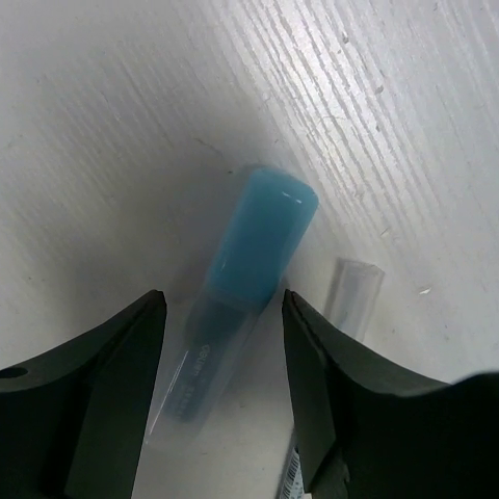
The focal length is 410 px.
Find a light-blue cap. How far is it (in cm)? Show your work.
Pixel: (276, 208)
Opposite edges: (234, 299), (290, 176)
Apparent size = √((290 - 234)² + (299 - 176)²) = 135 px
Actual size ≈ 4.7 cm
Depth = focal length × actual size / apparent size = 410 × 4.7 / 135 = 14.3 cm
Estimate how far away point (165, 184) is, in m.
0.139
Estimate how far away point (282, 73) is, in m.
0.128
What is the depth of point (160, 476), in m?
0.181
